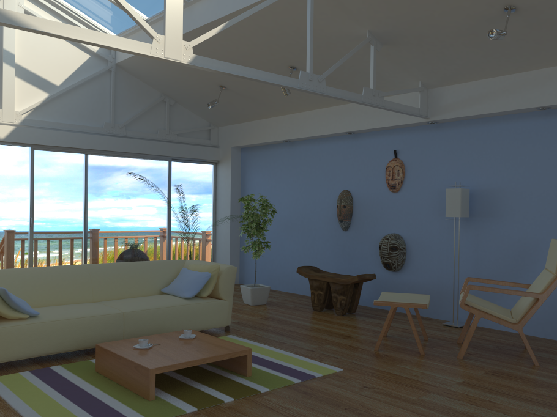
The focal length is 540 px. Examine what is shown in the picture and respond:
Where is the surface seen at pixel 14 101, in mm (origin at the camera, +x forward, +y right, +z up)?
(6898, -3335, 1359)

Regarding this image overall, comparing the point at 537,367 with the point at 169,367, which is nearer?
the point at 169,367

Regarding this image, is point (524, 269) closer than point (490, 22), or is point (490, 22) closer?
point (490, 22)

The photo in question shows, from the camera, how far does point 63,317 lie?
4.21 metres

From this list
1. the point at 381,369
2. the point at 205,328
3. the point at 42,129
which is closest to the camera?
the point at 381,369

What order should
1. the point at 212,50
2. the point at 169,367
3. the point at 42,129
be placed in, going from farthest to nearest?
the point at 42,129 > the point at 212,50 > the point at 169,367

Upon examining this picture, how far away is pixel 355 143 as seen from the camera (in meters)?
7.01

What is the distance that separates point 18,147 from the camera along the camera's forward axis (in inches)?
507

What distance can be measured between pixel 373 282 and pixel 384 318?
783 millimetres

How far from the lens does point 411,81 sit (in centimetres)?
592

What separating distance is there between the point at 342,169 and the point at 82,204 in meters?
3.57

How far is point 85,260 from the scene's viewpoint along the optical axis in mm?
7484

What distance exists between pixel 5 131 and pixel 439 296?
557 centimetres

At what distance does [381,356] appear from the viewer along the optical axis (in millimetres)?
4466

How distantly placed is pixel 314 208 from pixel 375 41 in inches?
109

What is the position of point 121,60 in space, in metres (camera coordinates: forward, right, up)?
(7.59, -2.19, 2.07)

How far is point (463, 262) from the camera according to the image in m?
5.85

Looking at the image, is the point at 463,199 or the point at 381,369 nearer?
the point at 381,369

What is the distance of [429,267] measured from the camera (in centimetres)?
616

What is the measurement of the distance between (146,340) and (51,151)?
429 cm

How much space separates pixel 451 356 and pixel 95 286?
3204 mm

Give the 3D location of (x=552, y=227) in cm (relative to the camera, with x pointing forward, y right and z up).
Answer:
(517, 261, -18)

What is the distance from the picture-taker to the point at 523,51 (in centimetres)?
491
